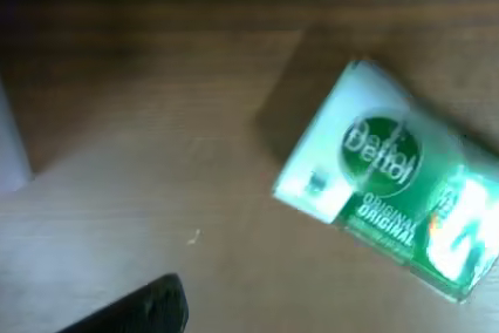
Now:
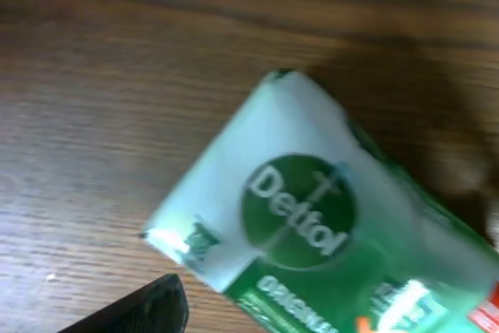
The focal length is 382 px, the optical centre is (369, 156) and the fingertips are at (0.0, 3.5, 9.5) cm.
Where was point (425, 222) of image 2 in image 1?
[465, 150]
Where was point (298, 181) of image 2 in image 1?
[376, 135]
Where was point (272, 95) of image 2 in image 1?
[352, 79]
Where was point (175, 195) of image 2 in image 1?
[292, 158]
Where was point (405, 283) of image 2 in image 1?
[456, 195]
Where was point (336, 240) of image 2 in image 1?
[406, 173]
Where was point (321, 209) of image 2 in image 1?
[394, 152]
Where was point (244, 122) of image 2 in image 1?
[334, 98]
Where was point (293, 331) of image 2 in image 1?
[384, 241]
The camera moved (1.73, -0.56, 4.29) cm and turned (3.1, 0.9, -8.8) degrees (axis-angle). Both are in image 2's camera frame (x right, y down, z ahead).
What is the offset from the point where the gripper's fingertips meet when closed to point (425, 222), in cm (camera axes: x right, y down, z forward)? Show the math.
Same point in image 1: (465, 150)
Lens distortion: small
Corrected for the turn = (465, 150) rotated by (-3.1, -0.9, 8.8) degrees = (457, 185)
Parallax in y = 185 - 222 = -37 px
Pixels from centre = 185 - 156 = 29 px
Depth = (focal length * move down - pixels from centre * move ahead) / parallax = (382 * (-0.56) - 29 * 4.29) / (-37) = (-213.92 - 124.41) / (-37) = -338.33 / (-37) = 9.1 cm
Right of the camera = (x - centre x) * depth / focal length = (425 - 369) * 9.1 / 382 = 1.3 cm
Down from the camera = (y - centre y) * depth / focal length = (222 - 156) * 9.1 / 382 = 1.6 cm
From the fingertips = (right, down, depth) - fingertips = (1.3, 1.6, 9.1) - (0.0, 3.5, 9.5) = (1.3, -1.9, -0.4) cm
Between the fingers? no
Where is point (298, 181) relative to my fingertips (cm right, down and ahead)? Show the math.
Same point in image 1: (376, 135)
Lens distortion: small
Corrected for the turn = (376, 135) rotated by (-3.1, -0.9, 8.8) degrees = (372, 156)
Parallax in x = 372 - 298 = 74 px
Pixels from centre = 372 - 369 = 3 px
Depth = (focal length * move right - pixels from centre * move ahead) / parallax = (382 * 1.73 - 3 * 4.29) / 74 = (660.86 - 12.87) / 74 = 647.99 / 74 = 8.8 cm
Right of the camera = (x - centre x) * depth / focal length = (298 - 369) * 8.8 / 382 = -1.6 cm
Down from the camera = (y - centre y) * depth / focal length = (181 - 156) * 8.8 / 382 = 0.6 cm
From the fingertips = (right, down, depth) - fingertips = (-1.6, 0.6, 8.8) - (0.0, 3.5, 9.5) = (-1.6, -2.9, -0.7) cm
Between the fingers? no
